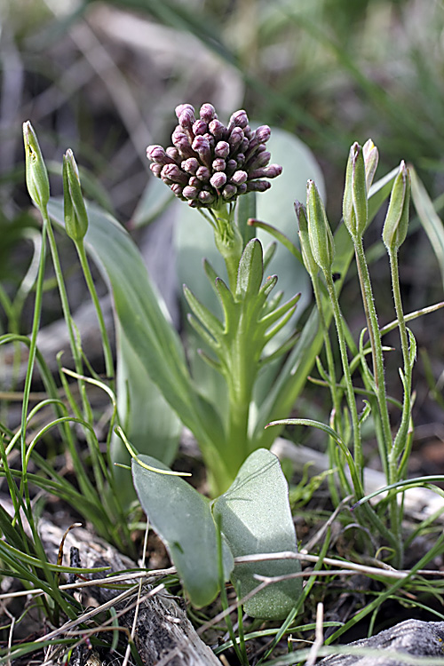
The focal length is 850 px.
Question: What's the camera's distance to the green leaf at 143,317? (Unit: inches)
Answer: Approximately 7.2 inches.

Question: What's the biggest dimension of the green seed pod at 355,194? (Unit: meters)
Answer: About 0.016 meters.

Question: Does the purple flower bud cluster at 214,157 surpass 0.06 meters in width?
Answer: no

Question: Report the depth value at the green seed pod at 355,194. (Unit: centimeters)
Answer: 14.3 centimeters.

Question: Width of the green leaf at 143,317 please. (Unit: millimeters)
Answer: 10 millimeters wide.

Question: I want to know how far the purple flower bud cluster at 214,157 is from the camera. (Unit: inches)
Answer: That's 6.1 inches.

